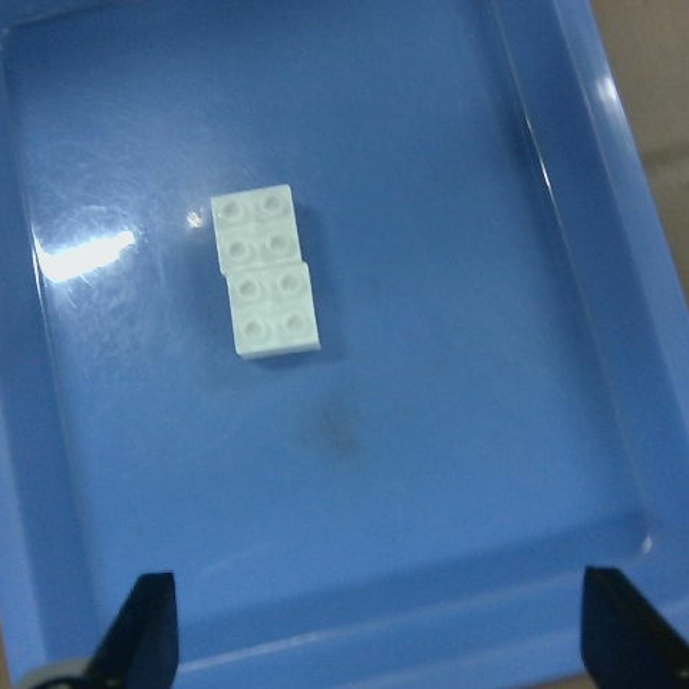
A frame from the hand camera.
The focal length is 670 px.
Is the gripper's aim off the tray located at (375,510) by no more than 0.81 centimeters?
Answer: No.
